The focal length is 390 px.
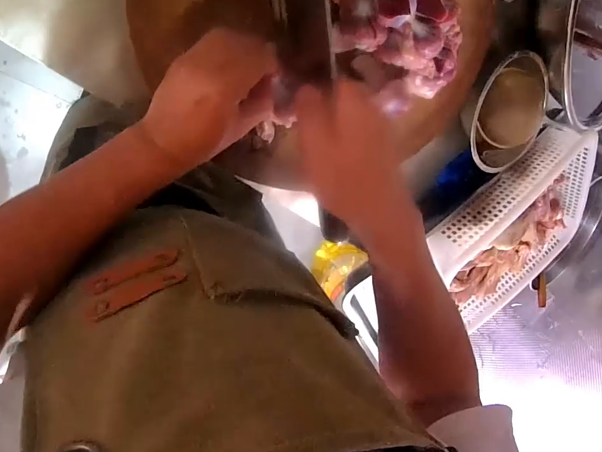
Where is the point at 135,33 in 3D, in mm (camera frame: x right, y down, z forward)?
(-136, -160, 272)

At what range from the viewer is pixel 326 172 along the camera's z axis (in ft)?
0.901

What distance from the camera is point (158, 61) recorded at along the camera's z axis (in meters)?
0.295

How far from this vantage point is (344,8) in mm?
318

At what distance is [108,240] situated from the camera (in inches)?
10.63

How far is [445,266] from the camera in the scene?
55.9cm

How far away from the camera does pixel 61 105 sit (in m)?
1.013

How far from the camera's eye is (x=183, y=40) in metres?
0.290

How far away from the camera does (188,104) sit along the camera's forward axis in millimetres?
266

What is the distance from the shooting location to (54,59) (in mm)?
284
